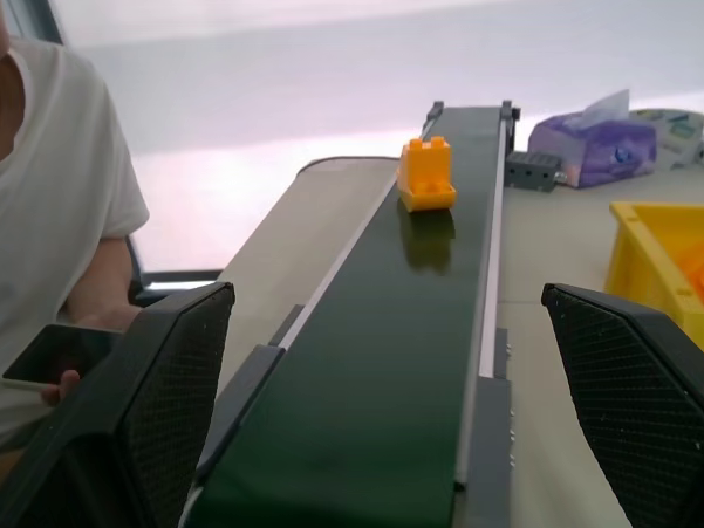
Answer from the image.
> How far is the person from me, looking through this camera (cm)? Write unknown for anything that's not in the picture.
About 55.4 cm.
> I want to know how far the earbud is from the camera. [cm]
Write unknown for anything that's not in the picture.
unknown
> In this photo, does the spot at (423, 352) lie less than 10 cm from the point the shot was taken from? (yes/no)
No.
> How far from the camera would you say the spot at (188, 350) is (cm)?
About 7.6 cm.
